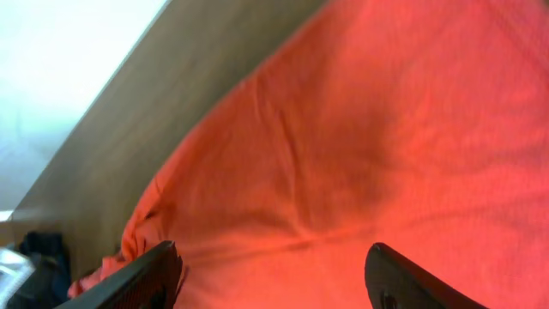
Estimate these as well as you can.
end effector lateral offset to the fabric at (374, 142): Right: 6.4 centimetres.
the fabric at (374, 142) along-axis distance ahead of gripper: 9.1 centimetres.
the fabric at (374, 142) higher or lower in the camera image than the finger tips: Higher.
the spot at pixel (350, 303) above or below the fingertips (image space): Below.
